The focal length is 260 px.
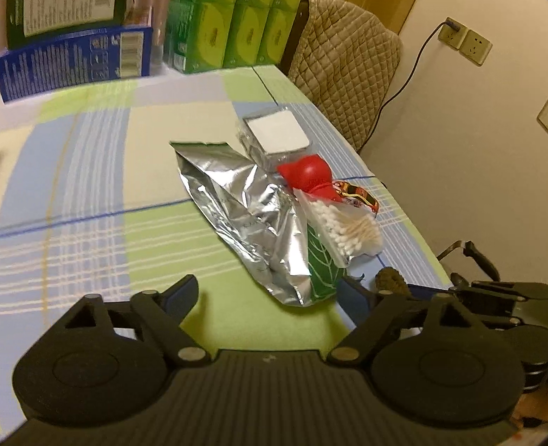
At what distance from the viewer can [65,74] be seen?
0.829ft

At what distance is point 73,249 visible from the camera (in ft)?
0.536

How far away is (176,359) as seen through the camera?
0.189ft

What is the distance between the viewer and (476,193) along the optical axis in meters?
0.573

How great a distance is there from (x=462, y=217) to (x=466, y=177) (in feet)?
0.392

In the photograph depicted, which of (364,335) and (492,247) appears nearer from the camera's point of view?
(364,335)

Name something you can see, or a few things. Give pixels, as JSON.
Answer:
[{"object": "brown hair tie", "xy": [390, 279]}]

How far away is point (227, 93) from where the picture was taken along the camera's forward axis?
36.0 cm

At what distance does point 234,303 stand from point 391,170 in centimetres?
81.6

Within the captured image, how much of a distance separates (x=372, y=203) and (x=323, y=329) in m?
0.147

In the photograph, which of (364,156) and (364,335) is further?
(364,156)

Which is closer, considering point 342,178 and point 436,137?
point 342,178

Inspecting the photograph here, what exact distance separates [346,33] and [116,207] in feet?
2.171

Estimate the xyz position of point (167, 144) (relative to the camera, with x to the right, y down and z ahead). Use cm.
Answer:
(-11.6, -8.5, 26.1)

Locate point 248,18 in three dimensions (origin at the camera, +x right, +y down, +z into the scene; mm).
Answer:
(-43, -357, 354)

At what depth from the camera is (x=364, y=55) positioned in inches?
23.82

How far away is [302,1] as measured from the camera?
0.429m

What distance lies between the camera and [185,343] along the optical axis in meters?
0.065
